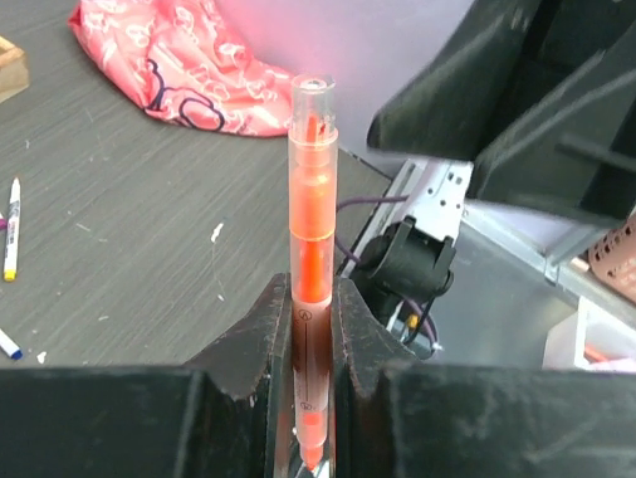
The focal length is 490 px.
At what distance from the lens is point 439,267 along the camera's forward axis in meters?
0.51

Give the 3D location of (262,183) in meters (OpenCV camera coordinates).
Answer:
(-0.078, -0.078, 0.687)

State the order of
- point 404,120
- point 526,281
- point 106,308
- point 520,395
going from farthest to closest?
point 526,281, point 106,308, point 404,120, point 520,395

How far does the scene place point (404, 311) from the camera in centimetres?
59.9

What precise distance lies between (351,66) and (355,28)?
0.06 meters

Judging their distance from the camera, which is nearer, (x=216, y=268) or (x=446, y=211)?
(x=446, y=211)

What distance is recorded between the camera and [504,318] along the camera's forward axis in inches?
27.71

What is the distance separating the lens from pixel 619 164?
17.0 cm

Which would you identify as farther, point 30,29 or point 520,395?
point 30,29

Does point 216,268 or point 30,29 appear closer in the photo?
point 216,268

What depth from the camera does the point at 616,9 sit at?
0.599ft

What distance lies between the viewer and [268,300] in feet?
0.39

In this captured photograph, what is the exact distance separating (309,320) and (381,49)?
69.5 centimetres

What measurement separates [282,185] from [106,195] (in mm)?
234

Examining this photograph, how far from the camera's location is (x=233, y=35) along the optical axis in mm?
763

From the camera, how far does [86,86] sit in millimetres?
667

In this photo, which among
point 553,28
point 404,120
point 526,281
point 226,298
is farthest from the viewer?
point 526,281

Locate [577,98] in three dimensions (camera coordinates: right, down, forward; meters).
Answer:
(0.078, -0.042, 0.147)

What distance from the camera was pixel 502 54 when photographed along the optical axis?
190 mm

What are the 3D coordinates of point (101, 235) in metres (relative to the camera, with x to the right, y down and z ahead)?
(-0.241, -0.004, 0.544)

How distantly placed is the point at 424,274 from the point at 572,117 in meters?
0.37

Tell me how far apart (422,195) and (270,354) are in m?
0.45

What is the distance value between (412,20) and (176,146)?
37.7 centimetres
